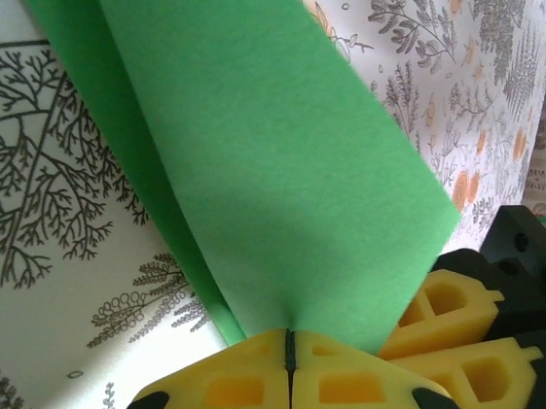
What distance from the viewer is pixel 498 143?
360 millimetres

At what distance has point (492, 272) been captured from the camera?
0.11m

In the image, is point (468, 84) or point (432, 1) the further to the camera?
point (468, 84)

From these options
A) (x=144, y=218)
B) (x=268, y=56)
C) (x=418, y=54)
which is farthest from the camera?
(x=418, y=54)

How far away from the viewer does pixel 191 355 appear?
0.362ft

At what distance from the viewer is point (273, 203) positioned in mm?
78

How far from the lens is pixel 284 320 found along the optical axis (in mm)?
94

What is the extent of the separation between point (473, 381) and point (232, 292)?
0.07 metres

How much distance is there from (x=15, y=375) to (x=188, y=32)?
7.4 cm

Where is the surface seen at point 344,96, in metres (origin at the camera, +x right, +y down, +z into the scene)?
(0.013, -0.019, 0.067)

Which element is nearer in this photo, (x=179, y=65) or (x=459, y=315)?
(x=179, y=65)

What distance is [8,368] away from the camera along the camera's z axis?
0.07m

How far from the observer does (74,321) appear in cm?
8.2

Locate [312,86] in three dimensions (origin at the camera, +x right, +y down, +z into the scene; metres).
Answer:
(0.007, -0.021, 0.067)

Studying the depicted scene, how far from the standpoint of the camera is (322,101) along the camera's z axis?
0.07 meters

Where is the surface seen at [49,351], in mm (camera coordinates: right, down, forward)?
(-47, 31, 80)

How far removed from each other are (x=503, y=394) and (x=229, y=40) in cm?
9.9

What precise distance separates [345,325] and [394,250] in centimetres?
2.5

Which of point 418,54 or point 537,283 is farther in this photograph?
point 418,54

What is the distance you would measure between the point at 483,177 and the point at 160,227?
332 mm

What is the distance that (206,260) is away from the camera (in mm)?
95

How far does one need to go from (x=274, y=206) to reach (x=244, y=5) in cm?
3.7

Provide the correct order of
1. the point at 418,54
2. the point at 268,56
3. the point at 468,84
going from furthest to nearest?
the point at 468,84 → the point at 418,54 → the point at 268,56
